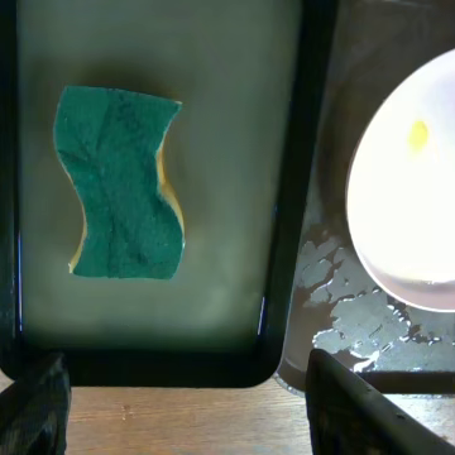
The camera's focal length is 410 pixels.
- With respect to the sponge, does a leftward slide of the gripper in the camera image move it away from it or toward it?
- Toward it.
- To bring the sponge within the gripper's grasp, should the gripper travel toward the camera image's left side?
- Yes.
